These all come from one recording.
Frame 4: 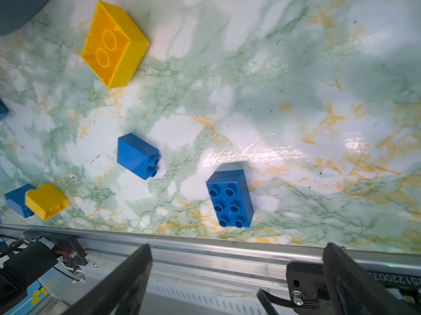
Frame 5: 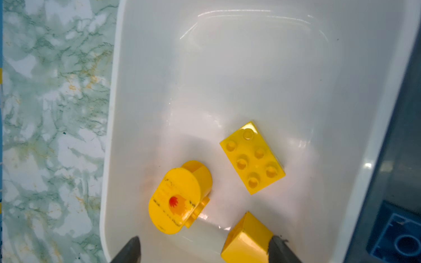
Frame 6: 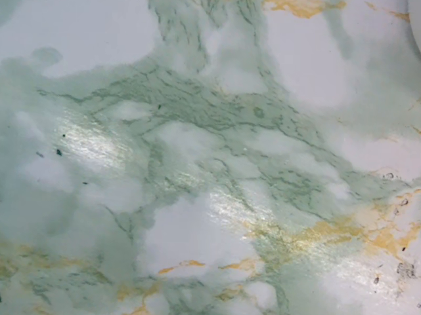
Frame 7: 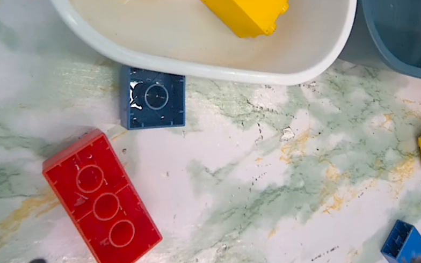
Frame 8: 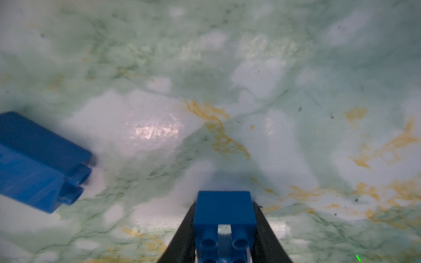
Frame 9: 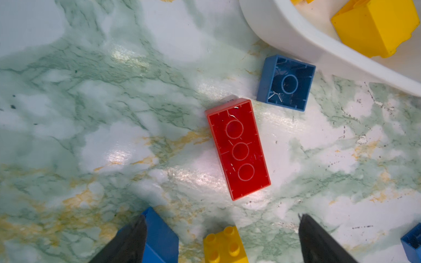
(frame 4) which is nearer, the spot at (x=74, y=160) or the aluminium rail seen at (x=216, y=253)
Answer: The nearer one is the aluminium rail seen at (x=216, y=253).
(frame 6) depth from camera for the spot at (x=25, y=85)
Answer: 0.197m, roughly.
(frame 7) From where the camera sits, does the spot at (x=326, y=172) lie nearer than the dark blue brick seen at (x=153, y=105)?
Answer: no
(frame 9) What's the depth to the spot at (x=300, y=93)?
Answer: 0.135m from the camera.
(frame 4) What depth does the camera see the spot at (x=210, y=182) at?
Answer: 0.161m from the camera.
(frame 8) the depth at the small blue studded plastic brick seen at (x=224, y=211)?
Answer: About 0.079m.
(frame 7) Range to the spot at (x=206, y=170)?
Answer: About 0.240m from the camera.
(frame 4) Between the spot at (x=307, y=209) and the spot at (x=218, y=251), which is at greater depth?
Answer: The spot at (x=218, y=251) is the more distant one.
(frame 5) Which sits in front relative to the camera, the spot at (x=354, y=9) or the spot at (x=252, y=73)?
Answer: The spot at (x=354, y=9) is in front.
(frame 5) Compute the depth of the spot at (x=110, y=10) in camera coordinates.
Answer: Estimated at 0.214m.
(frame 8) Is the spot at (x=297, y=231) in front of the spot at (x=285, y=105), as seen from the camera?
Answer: no
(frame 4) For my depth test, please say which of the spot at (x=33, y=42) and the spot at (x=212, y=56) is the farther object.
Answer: The more distant is the spot at (x=33, y=42).
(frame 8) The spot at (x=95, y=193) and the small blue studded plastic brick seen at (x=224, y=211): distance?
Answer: ~0.081m
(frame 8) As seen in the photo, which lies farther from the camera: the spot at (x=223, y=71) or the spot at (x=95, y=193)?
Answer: Farther: the spot at (x=95, y=193)
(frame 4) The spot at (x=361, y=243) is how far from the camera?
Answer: That's 0.138m.
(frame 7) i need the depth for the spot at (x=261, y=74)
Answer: 0.173m from the camera.
